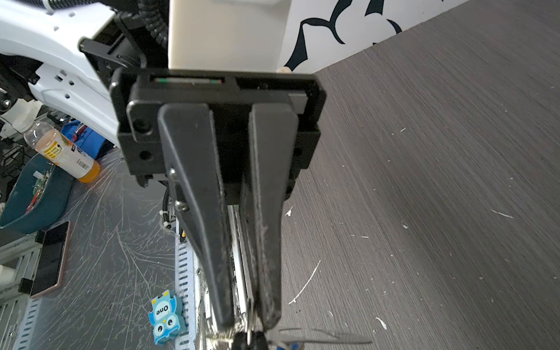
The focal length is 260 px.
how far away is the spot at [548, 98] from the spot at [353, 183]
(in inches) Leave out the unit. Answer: 12.3
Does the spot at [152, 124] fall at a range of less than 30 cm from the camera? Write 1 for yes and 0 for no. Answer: 1
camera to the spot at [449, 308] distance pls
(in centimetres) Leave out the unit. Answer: 33.7
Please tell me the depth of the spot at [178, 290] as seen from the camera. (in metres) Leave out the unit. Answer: 0.426
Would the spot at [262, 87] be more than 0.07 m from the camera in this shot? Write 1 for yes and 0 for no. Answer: 1
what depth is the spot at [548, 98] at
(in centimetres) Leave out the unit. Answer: 46.7
